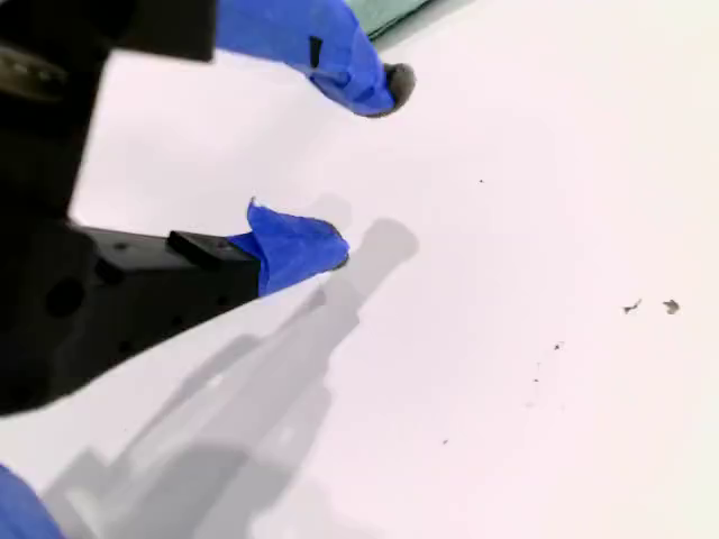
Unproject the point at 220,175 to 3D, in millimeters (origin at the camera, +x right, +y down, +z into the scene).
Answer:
(-66, -37, 196)

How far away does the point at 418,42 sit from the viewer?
8.46 inches

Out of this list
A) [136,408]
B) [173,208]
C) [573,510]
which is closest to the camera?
[573,510]

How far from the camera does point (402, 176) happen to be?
0.554 feet

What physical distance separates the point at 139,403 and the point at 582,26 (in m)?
0.211

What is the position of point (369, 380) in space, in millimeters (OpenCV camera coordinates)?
(-4, 34, 125)

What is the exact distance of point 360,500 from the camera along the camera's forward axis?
4.26 inches

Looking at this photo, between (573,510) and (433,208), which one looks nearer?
(573,510)

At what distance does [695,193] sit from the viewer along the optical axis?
133 millimetres

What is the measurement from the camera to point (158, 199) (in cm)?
19.5

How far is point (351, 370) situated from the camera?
0.420 ft

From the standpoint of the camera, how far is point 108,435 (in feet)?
0.445

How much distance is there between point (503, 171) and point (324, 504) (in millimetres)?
116

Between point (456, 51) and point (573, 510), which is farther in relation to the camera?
point (456, 51)

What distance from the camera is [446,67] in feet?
0.654

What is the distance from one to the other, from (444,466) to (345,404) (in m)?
0.029

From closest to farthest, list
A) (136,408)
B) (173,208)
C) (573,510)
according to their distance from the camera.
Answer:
(573,510), (136,408), (173,208)

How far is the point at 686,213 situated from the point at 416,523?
0.108m

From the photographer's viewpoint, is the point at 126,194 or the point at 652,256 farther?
the point at 126,194

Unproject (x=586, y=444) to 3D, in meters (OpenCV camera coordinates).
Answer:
(0.042, 0.042, 0.103)

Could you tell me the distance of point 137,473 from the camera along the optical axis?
126mm

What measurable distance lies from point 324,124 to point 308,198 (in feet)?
0.144
